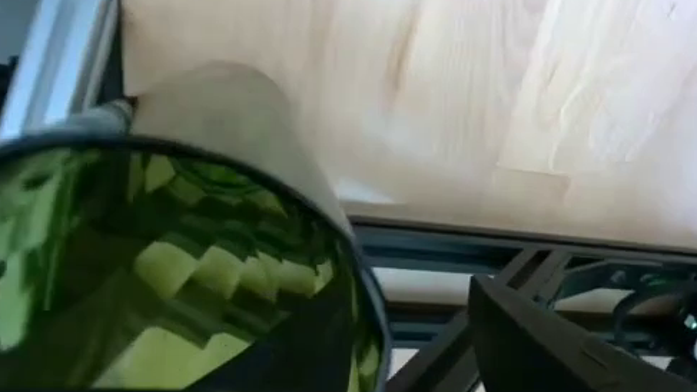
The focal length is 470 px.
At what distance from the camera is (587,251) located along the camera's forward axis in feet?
0.815

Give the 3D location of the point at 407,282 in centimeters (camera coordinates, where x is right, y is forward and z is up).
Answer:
(3.4, 26.3, -5.0)

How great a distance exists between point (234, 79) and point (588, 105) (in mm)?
178

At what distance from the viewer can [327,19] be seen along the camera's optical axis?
20.6 cm

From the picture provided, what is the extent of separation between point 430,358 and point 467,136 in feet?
0.406

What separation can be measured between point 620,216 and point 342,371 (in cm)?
24.7

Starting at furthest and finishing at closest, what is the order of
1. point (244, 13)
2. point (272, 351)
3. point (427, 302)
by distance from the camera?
point (427, 302)
point (244, 13)
point (272, 351)

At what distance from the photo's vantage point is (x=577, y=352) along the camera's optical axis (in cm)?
6.6

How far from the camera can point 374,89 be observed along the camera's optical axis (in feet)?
0.724

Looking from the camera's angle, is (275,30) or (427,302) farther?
(427,302)

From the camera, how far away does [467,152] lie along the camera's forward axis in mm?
240

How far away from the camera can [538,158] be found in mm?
247

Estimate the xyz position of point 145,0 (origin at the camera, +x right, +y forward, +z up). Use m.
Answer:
(-0.083, 0.194, 0.080)

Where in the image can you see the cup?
(133, 292)

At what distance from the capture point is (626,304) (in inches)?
10.37

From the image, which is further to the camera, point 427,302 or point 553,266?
point 427,302

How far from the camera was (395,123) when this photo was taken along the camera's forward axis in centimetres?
22.9

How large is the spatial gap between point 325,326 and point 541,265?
18.3cm
